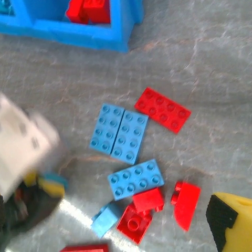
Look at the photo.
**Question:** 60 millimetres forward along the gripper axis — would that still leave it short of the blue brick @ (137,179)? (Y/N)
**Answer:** Y

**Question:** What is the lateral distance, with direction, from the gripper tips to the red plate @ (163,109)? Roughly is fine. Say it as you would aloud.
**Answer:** seventy-three millimetres to the right

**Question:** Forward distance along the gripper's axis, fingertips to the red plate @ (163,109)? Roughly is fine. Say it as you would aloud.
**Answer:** one hundred sixty-nine millimetres

